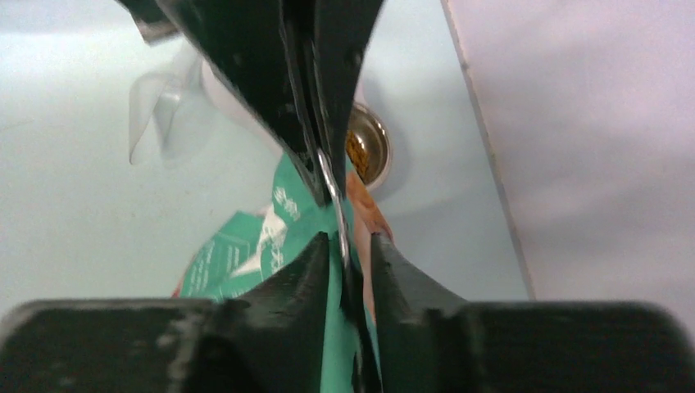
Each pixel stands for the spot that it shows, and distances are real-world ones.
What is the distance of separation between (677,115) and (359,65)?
471 millimetres

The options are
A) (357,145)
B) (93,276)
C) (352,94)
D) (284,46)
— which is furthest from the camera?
(357,145)

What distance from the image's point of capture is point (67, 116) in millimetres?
405

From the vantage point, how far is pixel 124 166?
41.5 centimetres

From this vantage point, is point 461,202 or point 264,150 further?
point 461,202

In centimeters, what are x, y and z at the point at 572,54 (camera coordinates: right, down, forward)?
(31.1, -20.0, 48.9)

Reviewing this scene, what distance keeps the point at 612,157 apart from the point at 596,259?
148 millimetres

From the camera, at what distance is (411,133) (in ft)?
1.884

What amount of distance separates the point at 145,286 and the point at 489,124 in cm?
58.9

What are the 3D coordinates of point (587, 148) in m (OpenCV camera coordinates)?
(0.332, -0.068, 0.490)

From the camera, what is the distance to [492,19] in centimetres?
59.6

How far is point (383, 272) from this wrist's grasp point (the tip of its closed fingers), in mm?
49

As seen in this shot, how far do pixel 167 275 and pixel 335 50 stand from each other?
39.4cm

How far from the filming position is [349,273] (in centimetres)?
12.5

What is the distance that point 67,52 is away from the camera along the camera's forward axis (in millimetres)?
419

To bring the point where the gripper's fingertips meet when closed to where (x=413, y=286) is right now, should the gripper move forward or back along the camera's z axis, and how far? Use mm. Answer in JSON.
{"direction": "back", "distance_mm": 61}

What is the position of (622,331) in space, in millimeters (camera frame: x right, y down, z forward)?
(25, 12, 32)

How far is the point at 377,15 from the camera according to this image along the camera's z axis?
0.095 metres

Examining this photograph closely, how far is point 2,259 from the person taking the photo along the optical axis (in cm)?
35.8

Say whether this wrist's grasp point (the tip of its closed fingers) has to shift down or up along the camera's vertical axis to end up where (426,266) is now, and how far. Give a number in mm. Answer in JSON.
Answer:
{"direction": "down", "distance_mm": 87}

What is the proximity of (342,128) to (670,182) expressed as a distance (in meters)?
0.474

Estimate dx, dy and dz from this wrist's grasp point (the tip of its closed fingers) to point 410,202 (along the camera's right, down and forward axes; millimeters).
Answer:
(93, -9, 396)

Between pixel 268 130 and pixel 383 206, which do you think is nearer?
pixel 268 130

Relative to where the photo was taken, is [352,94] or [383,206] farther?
[383,206]

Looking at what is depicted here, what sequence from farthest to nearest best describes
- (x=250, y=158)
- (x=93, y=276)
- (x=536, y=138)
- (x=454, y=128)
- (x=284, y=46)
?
(x=454, y=128) → (x=536, y=138) → (x=250, y=158) → (x=93, y=276) → (x=284, y=46)

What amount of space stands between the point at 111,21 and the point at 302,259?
1.653 feet

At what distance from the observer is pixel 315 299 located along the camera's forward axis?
4.11 inches
